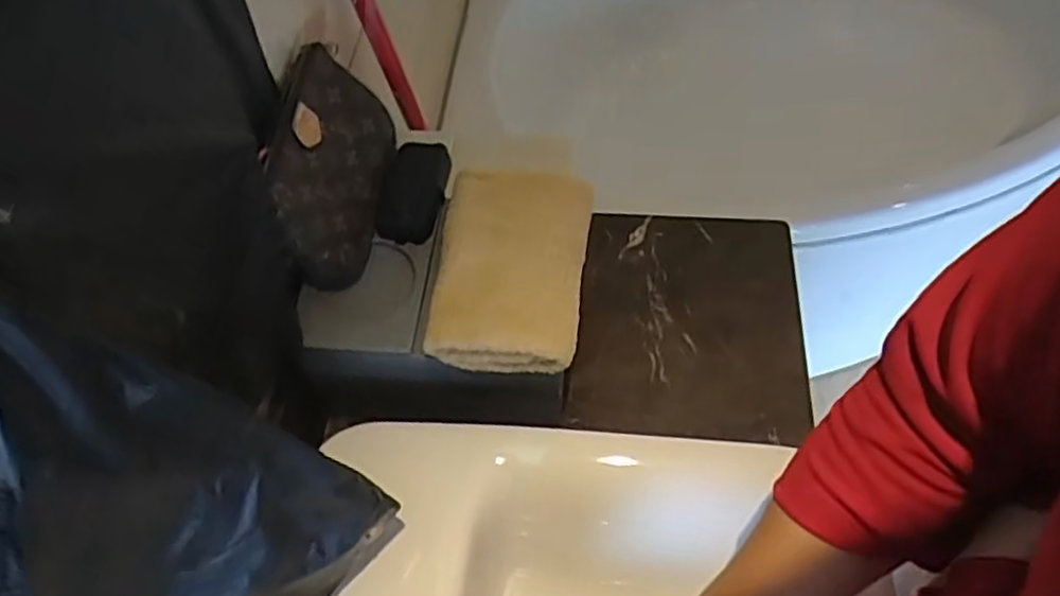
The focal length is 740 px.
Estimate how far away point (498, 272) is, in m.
0.594
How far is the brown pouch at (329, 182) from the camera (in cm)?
65.0
